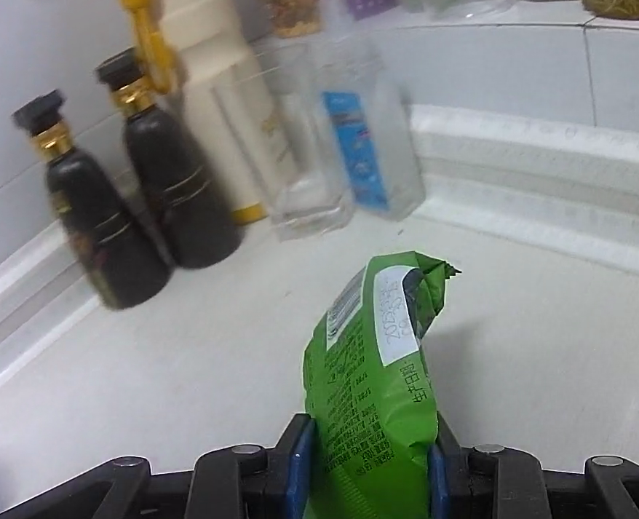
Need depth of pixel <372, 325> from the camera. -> Around 4.9 inches.
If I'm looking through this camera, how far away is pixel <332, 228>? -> 13.7 inches, roughly.
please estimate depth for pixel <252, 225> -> Roughly 15.4 inches from the viewpoint.
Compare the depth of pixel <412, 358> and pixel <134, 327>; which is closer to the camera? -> Pixel <412, 358> is closer.
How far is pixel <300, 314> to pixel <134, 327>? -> roughly 4.7 inches
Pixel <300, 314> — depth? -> 11.4 inches.
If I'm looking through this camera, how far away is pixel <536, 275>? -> The depth is 9.9 inches.
